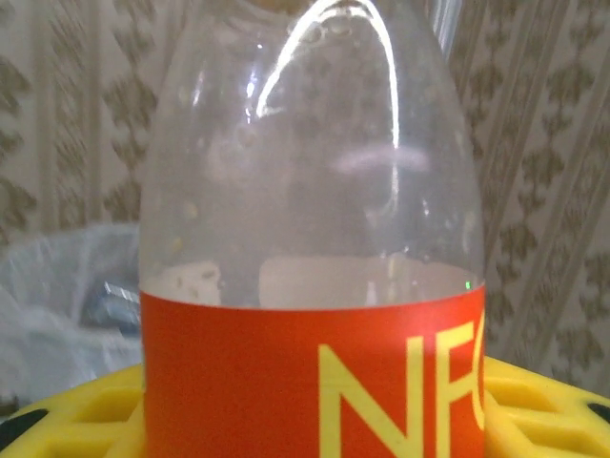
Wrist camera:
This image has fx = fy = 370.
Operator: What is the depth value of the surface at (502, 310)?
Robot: about 696 millimeters
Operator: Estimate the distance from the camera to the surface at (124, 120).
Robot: about 481 millimeters
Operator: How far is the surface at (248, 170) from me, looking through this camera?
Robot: about 62 millimeters
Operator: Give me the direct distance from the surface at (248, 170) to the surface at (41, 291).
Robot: about 399 millimeters
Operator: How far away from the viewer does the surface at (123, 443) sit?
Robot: about 56 millimeters
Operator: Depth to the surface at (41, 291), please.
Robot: about 363 millimeters
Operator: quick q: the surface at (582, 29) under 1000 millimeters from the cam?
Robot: yes
